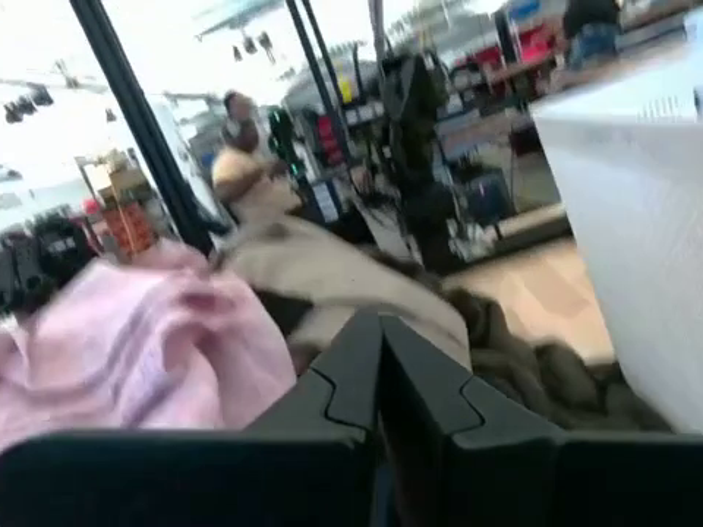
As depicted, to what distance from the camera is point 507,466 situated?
0.044 metres

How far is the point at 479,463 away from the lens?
0.165 feet

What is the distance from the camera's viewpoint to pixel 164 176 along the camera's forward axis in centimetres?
75.4

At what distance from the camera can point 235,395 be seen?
0.219 m

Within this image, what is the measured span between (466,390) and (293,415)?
0.025 meters

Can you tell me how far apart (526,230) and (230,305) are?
658mm

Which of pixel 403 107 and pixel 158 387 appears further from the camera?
pixel 403 107

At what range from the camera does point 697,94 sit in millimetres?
328

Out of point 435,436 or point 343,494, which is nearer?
point 343,494

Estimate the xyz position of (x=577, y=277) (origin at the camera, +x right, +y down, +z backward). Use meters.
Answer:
(0.272, 0.017, -0.584)

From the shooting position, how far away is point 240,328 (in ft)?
0.770

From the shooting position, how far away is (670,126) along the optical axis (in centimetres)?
18.3

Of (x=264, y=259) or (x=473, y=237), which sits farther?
(x=473, y=237)

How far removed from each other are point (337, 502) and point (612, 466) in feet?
0.067

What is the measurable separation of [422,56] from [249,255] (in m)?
0.370

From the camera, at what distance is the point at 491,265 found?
28.59 inches

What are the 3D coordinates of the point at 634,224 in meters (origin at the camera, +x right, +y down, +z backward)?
(0.146, -0.020, -0.250)
